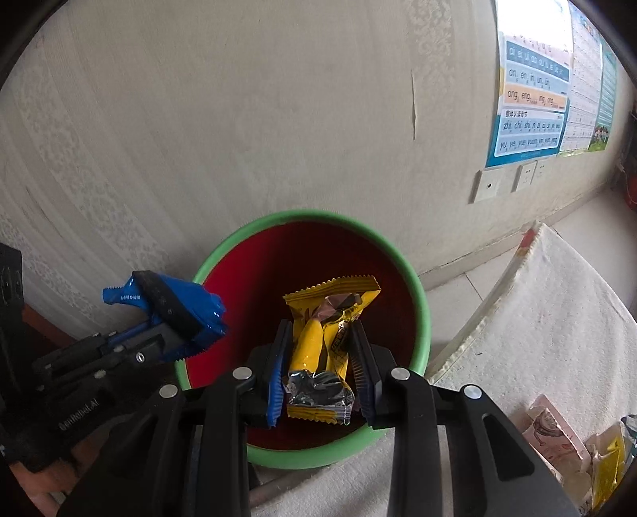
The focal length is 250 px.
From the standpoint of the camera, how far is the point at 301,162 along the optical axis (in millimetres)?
307

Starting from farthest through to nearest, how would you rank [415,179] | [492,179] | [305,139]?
1. [492,179]
2. [415,179]
3. [305,139]

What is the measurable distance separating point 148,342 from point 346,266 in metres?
0.22

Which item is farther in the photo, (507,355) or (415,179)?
(415,179)

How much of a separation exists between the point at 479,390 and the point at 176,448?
98 mm

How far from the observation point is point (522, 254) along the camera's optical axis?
0.21m

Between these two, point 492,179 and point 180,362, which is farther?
point 492,179

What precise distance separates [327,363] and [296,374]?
0.052ft

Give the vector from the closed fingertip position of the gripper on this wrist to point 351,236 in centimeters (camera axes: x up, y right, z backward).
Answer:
(6.8, 3.3, -11.7)

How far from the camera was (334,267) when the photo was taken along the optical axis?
298 mm

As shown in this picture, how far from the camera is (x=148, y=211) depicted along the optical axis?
0.28 meters

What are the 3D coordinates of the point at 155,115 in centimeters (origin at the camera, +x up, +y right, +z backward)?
(17.7, -18.9, -19.4)

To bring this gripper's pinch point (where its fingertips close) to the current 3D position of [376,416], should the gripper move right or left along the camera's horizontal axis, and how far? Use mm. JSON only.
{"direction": "right", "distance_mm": 17}

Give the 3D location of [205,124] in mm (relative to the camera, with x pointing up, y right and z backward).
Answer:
(169, -132, -228)

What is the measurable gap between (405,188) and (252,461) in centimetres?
42.7

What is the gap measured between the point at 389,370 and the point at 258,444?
5.22 inches

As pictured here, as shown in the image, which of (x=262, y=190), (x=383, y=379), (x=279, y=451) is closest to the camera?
(x=383, y=379)

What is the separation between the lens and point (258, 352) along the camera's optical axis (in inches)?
3.60

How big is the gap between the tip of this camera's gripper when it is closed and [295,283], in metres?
0.22

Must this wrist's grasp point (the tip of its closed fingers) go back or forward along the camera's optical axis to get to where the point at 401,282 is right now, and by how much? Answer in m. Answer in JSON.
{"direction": "forward", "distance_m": 0.078}

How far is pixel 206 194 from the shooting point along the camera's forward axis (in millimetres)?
300

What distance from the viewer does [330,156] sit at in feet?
1.02

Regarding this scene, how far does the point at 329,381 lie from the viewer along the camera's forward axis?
0.275 ft

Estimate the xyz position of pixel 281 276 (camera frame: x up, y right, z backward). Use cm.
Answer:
(-1.1, -4.9, -32.6)

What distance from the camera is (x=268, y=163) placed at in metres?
0.29

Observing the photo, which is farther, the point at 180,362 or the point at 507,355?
the point at 180,362

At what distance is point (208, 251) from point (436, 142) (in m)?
0.42
